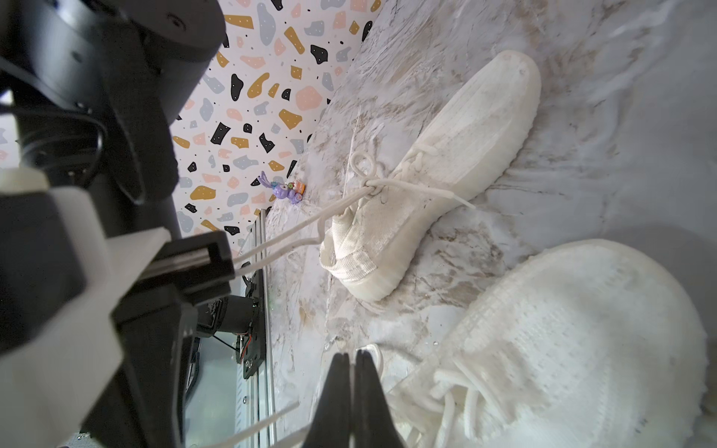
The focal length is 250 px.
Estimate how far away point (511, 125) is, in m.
0.183
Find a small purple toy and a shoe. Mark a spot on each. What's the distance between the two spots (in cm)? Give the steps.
Small purple toy: pixel (289, 190), depth ≈ 50.8 cm
Shoe: pixel (469, 143), depth ≈ 19.3 cm
Difference in the image plane ≈ 21.7 cm
Depth difference = 50.8 - 19.3 = 31.5 cm
Straight-line distance = √(difference in the image plane² + depth difference²) = √(21.7² + 31.5²) = 38.3 cm
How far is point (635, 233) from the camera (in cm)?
13.3
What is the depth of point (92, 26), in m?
0.080
